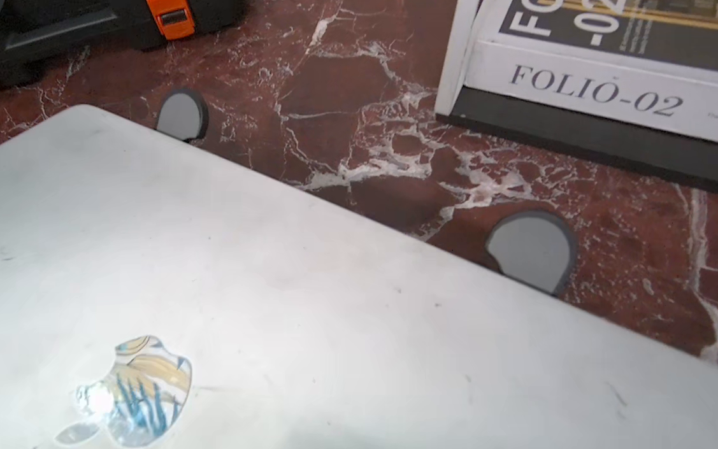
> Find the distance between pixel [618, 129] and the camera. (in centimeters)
36.4 cm
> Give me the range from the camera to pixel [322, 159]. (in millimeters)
369 mm
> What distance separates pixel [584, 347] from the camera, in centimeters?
15.7 cm
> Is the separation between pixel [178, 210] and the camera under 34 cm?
Yes
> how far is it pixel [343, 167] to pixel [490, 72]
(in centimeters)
12.6 cm
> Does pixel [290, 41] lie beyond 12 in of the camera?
Yes
